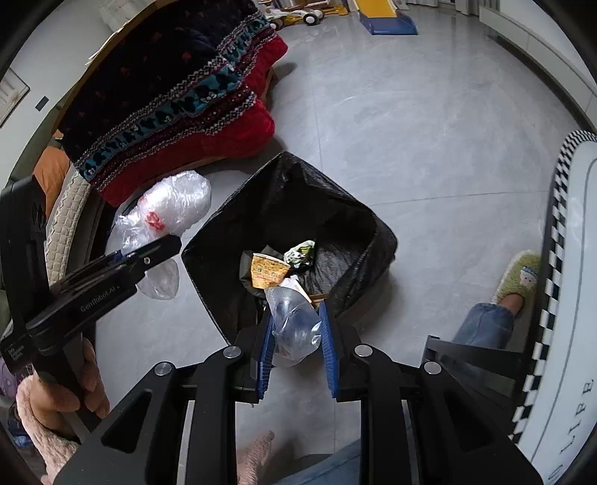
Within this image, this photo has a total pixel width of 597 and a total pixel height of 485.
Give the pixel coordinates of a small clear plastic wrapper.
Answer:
(292, 321)

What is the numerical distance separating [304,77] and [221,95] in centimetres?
71.0

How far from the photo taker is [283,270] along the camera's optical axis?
0.57 metres

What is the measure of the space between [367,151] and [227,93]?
457 millimetres

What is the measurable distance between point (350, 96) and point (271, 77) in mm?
469

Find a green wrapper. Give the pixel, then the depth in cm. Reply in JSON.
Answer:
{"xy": [301, 254], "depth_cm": 56.9}

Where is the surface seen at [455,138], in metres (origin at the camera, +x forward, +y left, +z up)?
(0.574, -0.535, 0.388)

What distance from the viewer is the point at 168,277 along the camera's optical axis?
15.1cm

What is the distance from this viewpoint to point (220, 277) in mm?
513

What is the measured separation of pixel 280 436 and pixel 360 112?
109.1 cm

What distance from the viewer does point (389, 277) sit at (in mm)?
524

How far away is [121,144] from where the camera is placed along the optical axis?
59.0cm

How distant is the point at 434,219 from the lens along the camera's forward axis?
0.53 m

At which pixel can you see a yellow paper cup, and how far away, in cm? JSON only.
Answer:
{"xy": [269, 268], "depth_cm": 55.8}

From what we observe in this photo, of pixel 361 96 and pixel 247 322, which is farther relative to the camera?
pixel 361 96

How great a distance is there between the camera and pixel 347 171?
65.4 cm

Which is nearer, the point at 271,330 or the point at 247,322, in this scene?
the point at 271,330

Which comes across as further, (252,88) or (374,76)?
(374,76)

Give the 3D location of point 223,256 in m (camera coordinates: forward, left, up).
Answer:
(0.535, 0.185, -0.010)

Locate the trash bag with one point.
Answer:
(336, 208)

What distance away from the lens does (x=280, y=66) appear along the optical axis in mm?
1041
